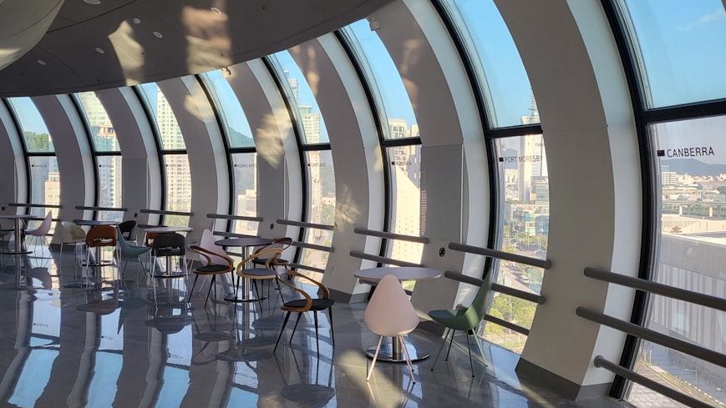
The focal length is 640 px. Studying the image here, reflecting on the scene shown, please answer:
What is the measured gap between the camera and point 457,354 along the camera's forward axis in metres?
6.79

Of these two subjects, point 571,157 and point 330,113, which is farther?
point 330,113

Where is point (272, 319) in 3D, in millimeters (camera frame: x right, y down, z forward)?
(-1155, 1485, 8182)

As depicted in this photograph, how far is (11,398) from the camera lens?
514 centimetres

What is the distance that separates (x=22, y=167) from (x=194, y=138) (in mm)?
6356

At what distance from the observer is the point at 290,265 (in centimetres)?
1082

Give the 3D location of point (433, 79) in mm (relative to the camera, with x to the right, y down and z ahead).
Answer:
(818, -1453, 7476)

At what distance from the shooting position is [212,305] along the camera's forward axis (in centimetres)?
898

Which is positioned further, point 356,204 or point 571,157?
point 356,204

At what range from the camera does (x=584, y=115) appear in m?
5.48

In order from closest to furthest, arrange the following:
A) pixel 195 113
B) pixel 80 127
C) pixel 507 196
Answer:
pixel 507 196 → pixel 195 113 → pixel 80 127

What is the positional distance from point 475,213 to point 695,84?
311 cm

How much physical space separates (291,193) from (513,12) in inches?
260

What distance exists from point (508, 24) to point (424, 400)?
3.38 m

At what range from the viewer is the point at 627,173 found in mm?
5466

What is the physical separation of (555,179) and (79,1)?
519cm

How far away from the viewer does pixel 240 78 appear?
11046 mm

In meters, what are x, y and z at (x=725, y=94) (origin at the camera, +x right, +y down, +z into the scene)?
(2.66, -0.81, 4.75)

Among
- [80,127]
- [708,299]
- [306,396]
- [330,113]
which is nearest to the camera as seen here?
[708,299]

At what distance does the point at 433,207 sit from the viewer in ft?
26.4

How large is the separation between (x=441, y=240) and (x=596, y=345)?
109 inches

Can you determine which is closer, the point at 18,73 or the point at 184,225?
the point at 18,73

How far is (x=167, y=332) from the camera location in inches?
292
